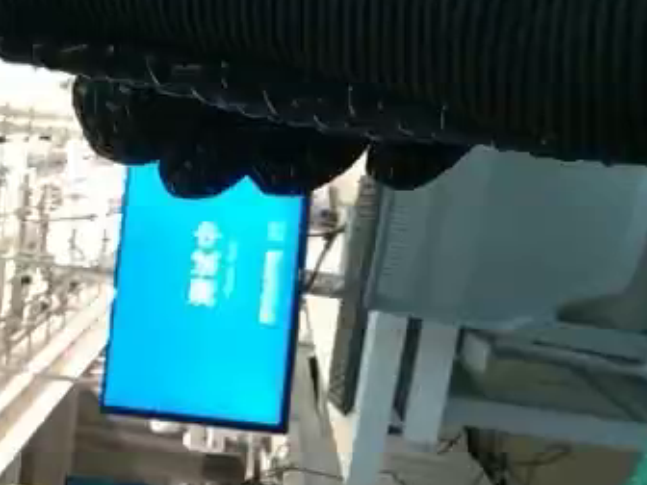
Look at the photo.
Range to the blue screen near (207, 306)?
134.0 cm
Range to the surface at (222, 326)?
133.9 cm
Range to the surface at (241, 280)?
135.4 cm
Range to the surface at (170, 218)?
134.8 cm
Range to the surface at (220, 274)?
135.0 cm
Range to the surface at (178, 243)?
134.6 cm
